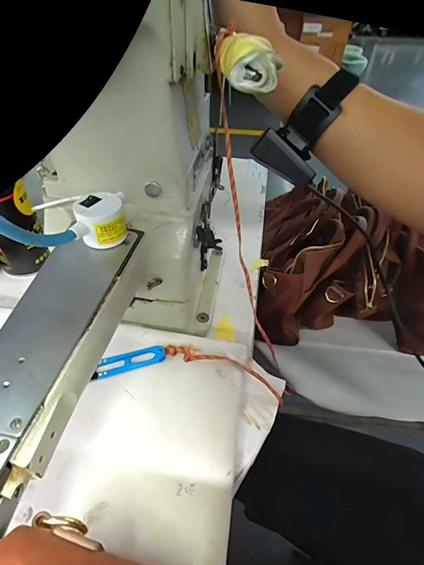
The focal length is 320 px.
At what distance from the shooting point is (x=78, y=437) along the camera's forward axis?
0.954ft

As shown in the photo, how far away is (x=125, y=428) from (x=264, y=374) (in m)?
0.16

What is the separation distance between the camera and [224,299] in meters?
0.44

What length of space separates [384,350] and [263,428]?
0.40m

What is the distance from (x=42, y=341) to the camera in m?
0.20

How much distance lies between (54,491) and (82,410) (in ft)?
0.21

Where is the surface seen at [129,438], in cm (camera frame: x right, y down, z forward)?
(-7.5, 14.1, 29.1)

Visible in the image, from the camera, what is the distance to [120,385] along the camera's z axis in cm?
32.1

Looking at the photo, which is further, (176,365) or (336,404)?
(336,404)

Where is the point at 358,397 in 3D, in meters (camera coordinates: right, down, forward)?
(0.339, 0.266, 0.746)

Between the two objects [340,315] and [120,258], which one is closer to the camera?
[120,258]

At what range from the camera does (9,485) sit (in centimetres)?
15.9

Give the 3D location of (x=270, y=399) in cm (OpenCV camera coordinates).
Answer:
(6.3, 12.7, 34.9)

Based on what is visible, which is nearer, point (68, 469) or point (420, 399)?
point (68, 469)

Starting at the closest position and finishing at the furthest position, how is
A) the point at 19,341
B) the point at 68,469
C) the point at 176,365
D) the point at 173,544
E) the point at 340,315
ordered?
the point at 19,341 < the point at 173,544 < the point at 68,469 < the point at 176,365 < the point at 340,315

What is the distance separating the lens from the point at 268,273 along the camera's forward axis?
0.51 m

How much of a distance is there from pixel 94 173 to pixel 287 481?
0.43 m

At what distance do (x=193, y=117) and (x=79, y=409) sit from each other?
0.959ft

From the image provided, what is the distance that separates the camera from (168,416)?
0.31 metres

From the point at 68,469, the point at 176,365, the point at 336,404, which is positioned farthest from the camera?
the point at 336,404

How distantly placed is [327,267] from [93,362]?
427 millimetres

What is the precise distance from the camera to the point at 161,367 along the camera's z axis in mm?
333

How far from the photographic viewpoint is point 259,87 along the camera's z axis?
217 mm
